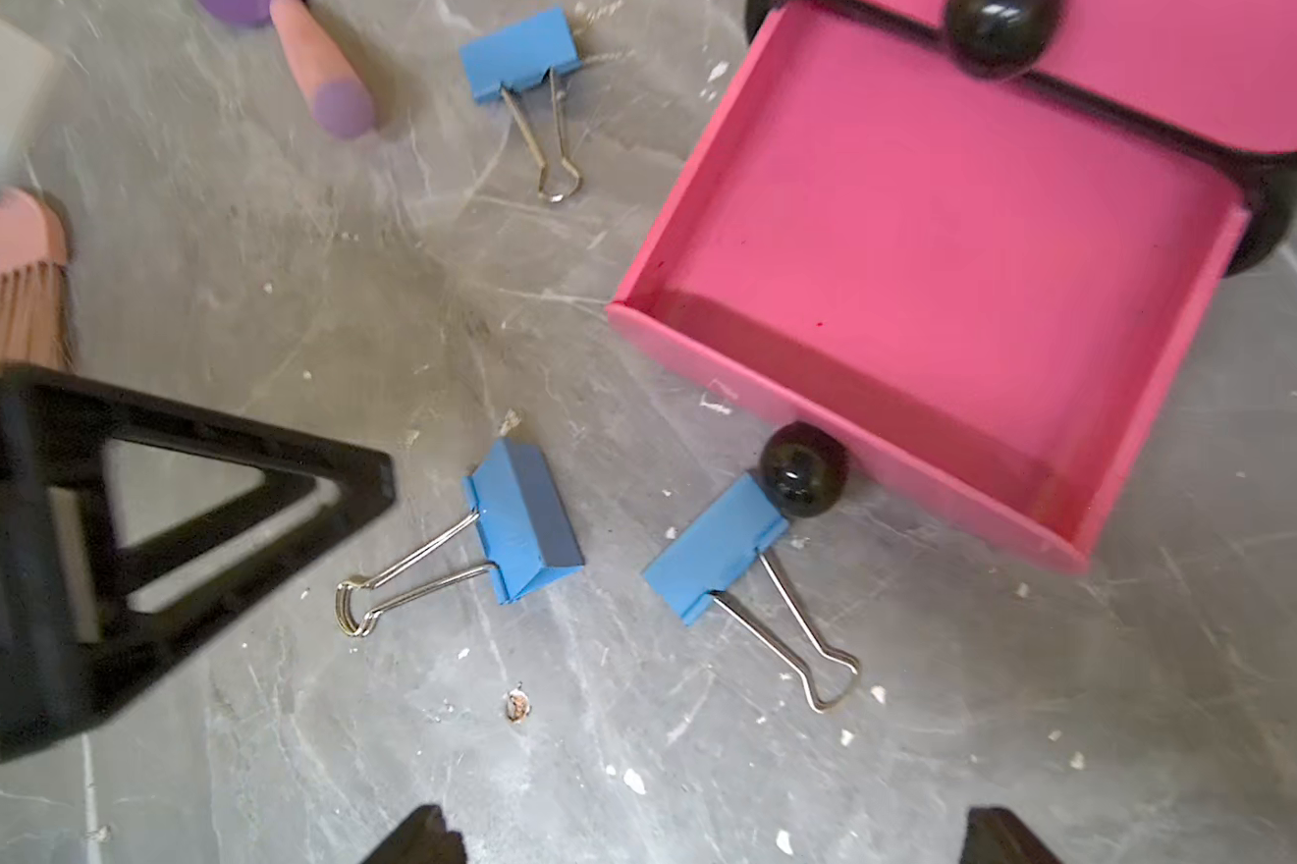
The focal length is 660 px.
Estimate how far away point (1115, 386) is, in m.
0.225
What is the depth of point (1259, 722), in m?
0.212
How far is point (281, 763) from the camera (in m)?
0.254
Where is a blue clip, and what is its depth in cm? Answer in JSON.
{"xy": [517, 515], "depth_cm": 24.8}
